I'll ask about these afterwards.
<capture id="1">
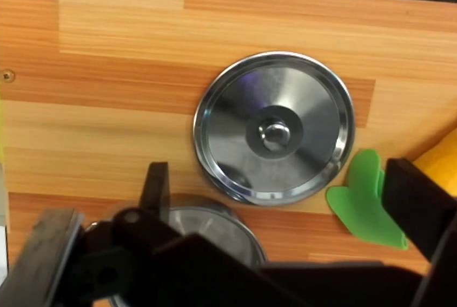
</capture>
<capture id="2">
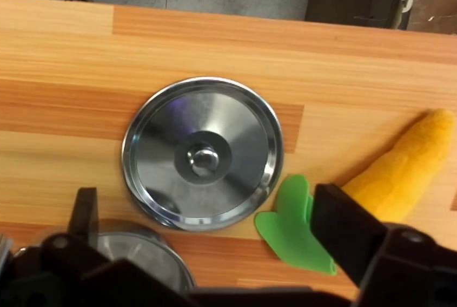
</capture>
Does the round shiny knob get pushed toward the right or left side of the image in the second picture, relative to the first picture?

Left

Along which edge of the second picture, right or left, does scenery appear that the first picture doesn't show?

Right

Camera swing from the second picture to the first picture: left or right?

Left

